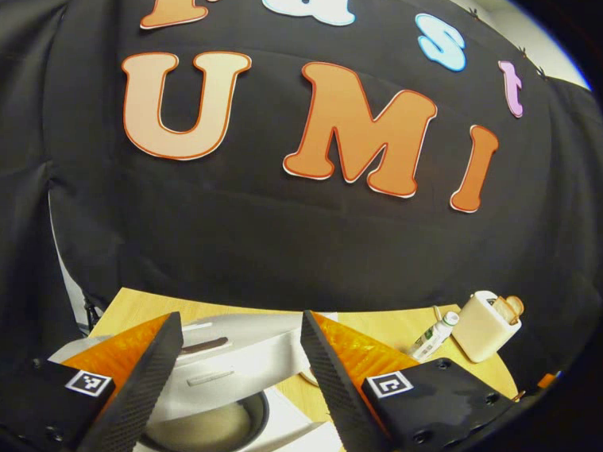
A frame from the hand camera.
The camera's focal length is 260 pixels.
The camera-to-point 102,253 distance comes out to 24.1 in.
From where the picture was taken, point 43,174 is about 16.4 in away.
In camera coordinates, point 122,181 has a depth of 20.9 in.
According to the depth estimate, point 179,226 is 23.4 in from the camera.
